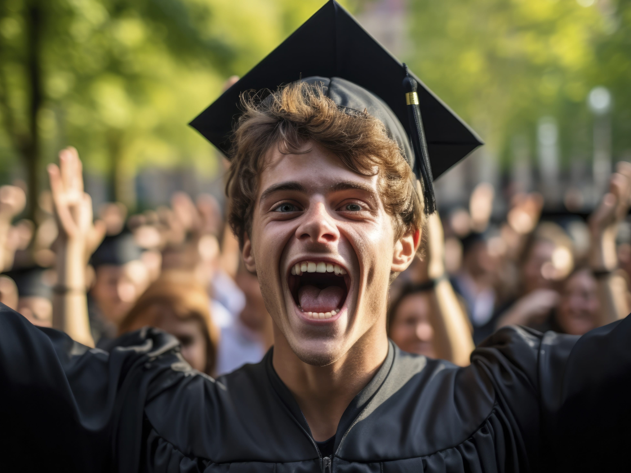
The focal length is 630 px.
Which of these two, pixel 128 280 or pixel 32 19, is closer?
pixel 128 280

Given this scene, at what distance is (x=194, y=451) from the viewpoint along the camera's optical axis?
1.79 m

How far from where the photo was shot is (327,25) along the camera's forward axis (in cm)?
207

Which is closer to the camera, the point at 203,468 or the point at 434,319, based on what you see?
the point at 203,468

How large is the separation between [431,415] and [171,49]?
5818 millimetres

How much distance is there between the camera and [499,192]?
3695cm

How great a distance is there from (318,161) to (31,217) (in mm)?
6150

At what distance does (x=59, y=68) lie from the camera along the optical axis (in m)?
7.23

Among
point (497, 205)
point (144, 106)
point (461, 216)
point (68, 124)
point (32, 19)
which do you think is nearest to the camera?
point (32, 19)

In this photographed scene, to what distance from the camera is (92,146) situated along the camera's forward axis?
47.7ft

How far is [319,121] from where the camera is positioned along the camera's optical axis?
1.81 m

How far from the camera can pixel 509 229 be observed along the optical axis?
308 inches

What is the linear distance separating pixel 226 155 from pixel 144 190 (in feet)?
138

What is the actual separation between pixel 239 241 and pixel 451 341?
122 cm

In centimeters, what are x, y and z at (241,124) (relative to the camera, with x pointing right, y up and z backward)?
(-24, 36, -201)

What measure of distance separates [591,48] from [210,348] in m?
5.55

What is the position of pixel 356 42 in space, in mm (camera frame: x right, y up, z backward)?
(137, 644, -2090)

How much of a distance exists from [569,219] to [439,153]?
19.0ft

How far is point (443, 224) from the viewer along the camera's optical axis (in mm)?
9148

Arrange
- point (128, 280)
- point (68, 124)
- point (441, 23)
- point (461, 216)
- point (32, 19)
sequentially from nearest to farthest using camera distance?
point (128, 280)
point (32, 19)
point (461, 216)
point (68, 124)
point (441, 23)

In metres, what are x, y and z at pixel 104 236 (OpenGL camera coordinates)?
(-1.77, 0.00, -5.29)

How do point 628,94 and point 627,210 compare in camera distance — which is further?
point 628,94

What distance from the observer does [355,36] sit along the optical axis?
81.8 inches
